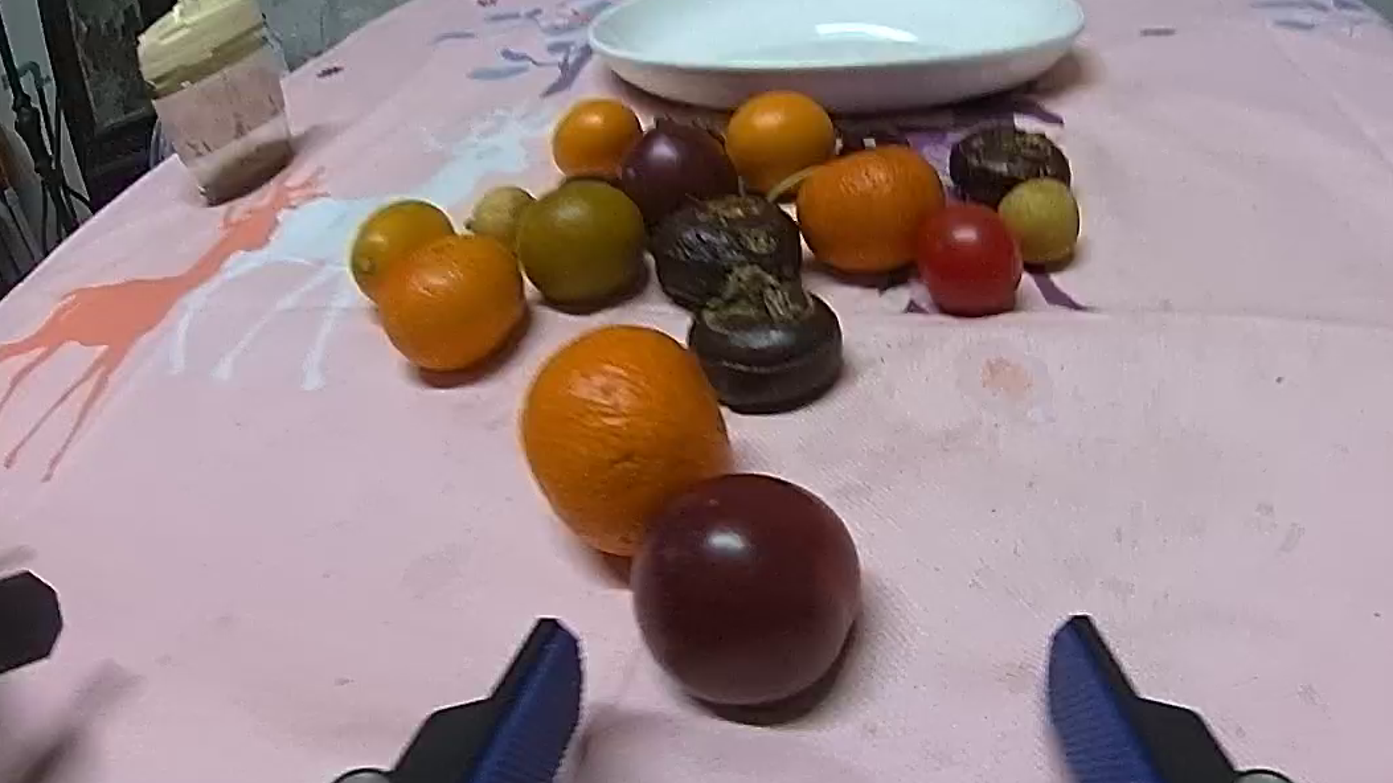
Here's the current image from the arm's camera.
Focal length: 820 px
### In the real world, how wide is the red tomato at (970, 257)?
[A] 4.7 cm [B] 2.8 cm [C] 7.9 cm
[B]

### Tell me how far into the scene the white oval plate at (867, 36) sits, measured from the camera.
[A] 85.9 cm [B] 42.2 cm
[B]

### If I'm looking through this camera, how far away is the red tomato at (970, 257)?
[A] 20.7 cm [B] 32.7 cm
[A]

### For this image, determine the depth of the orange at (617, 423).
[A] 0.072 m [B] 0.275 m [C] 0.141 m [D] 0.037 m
[C]

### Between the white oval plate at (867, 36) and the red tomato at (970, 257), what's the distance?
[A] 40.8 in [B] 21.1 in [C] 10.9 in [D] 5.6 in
[C]

